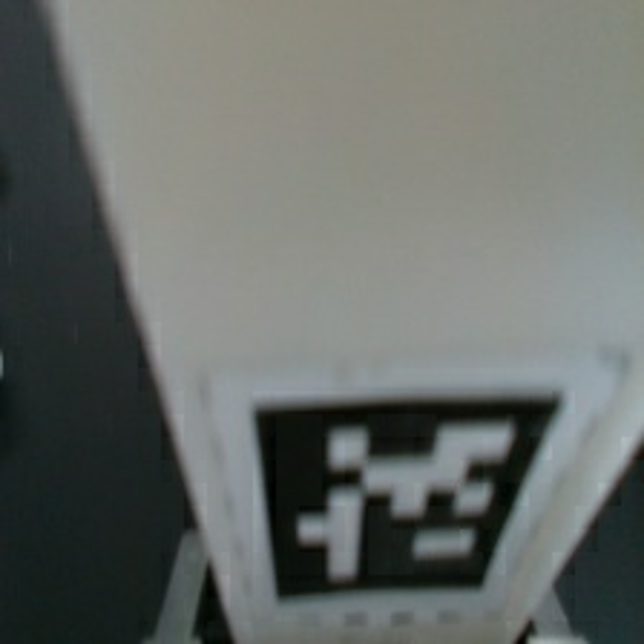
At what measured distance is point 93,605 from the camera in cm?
19.0

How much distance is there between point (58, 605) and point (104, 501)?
0.029 meters

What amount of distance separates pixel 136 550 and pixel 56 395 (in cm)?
5.3

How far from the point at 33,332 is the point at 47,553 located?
54mm

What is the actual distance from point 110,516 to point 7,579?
45mm

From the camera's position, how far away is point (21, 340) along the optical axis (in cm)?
20.0

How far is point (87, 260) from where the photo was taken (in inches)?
7.99

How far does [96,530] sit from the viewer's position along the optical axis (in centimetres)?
19.4

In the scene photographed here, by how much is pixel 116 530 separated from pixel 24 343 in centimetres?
6.3

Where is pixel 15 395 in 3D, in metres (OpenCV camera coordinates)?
(-0.136, 0.019, 0.199)

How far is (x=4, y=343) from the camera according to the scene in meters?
0.200

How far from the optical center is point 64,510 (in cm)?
19.5

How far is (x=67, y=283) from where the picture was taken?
202 millimetres

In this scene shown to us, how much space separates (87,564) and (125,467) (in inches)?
1.06

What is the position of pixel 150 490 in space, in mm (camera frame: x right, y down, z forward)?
(-75, 42, 195)

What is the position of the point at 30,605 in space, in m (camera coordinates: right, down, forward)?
(-0.124, 0.068, 0.190)

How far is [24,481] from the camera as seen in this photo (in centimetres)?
19.7

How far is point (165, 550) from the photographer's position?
192 millimetres
